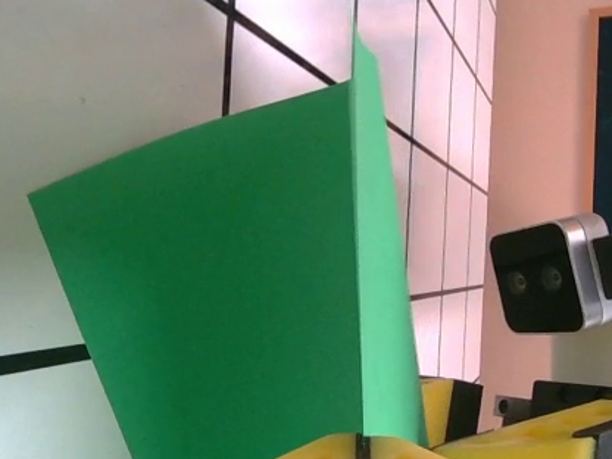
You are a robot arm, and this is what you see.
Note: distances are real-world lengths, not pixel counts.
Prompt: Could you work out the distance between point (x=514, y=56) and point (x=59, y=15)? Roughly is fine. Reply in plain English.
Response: My estimate is 658 mm.

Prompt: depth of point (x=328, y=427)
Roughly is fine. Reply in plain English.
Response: 131 mm, roughly.

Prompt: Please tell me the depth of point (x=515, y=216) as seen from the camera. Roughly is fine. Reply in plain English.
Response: Close to 675 mm.

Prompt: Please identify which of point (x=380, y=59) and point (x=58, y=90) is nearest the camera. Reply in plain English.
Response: Looks like point (x=58, y=90).

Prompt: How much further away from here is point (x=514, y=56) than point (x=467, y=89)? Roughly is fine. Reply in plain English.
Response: Looks like 179 mm.

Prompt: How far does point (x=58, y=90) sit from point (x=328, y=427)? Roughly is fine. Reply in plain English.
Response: The distance is about 95 mm.

